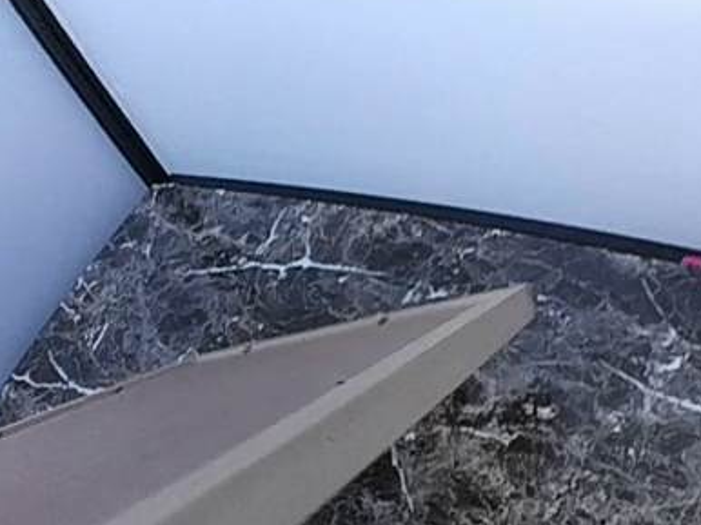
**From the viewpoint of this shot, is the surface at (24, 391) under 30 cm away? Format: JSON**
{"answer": false}

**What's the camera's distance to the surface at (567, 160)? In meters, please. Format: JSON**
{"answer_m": 0.521}

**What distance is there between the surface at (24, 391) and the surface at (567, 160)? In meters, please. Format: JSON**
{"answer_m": 0.681}

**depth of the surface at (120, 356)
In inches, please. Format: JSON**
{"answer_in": 26.6}

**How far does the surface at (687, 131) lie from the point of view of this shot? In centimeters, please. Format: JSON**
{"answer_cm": 42.7}

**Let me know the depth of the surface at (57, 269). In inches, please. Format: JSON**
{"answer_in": 33.1}

